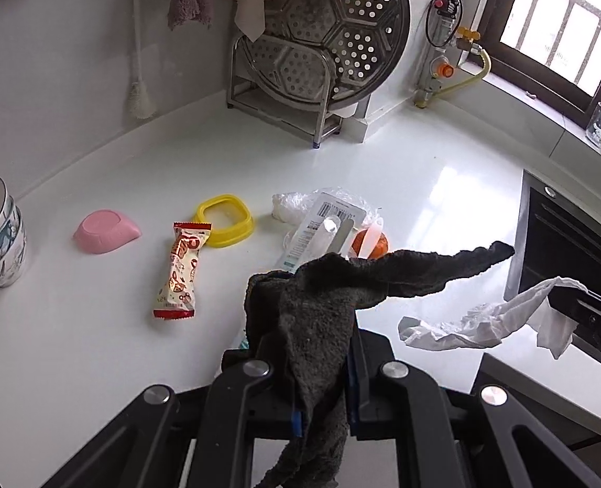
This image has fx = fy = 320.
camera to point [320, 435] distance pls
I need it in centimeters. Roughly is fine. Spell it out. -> eight centimetres
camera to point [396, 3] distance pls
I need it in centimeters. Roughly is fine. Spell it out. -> thirty-three centimetres
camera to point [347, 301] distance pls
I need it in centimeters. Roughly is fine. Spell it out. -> eleven centimetres
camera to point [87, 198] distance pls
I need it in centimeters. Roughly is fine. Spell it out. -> thirty-nine centimetres
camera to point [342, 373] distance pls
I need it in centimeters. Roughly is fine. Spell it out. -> nine centimetres
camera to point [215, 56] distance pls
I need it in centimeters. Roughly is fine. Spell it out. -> forty-nine centimetres
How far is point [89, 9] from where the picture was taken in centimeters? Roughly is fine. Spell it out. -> twenty-six centimetres
